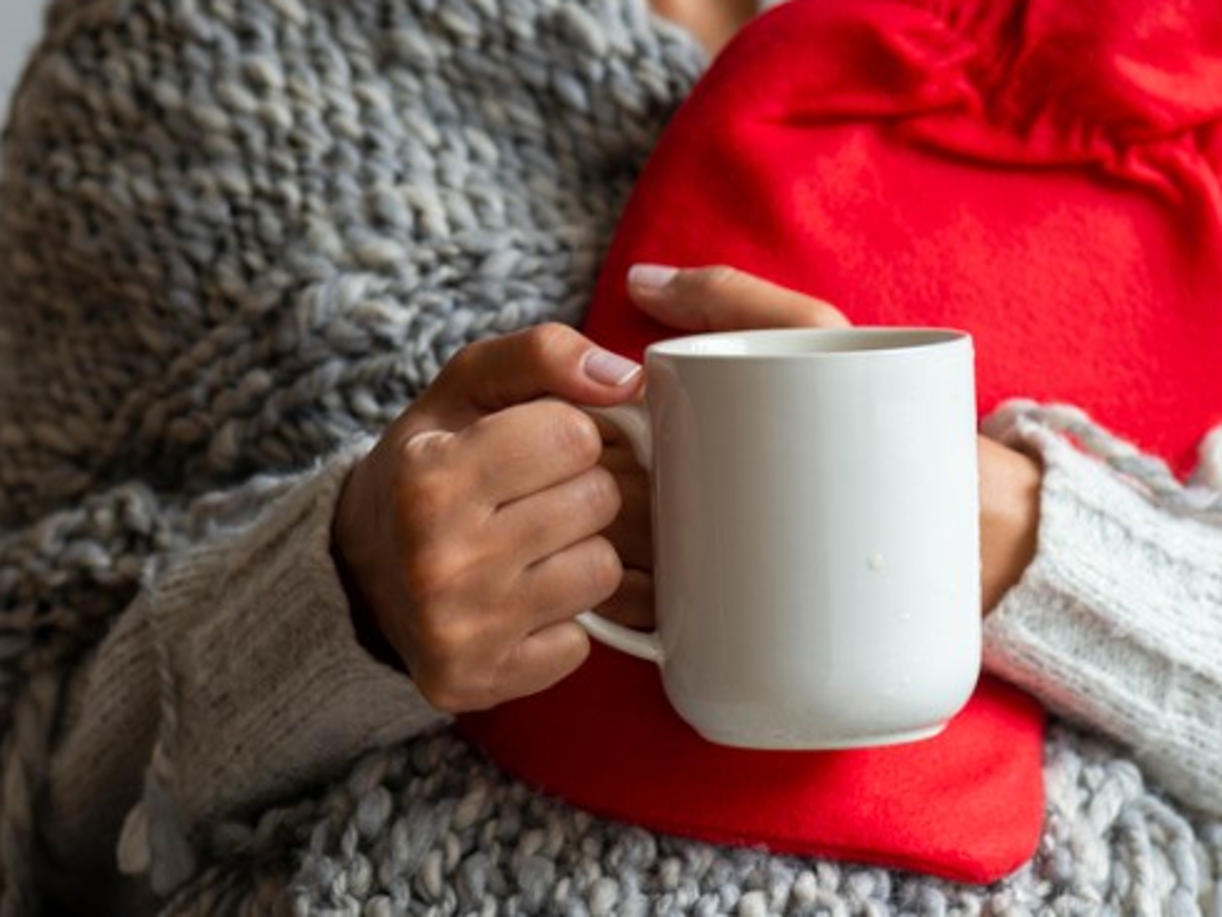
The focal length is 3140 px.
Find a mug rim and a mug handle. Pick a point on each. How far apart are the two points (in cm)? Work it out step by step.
Mug rim: at (808, 343), depth ~ 79.8 cm
Mug handle: at (640, 446), depth ~ 78.5 cm
Gap across the image ~ 5.0 cm
Depth gap = 79.8 - 78.5 = 1.3 cm
Distance = sqrt(gap across the image**2 + depth gap**2) = sqrt(5.0**2 + 1.3**2) = 5.2 cm
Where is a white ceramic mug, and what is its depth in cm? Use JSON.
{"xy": [810, 533], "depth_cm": 74.7}
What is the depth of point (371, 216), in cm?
97.4
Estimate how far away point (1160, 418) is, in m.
0.917
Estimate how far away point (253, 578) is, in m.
0.916
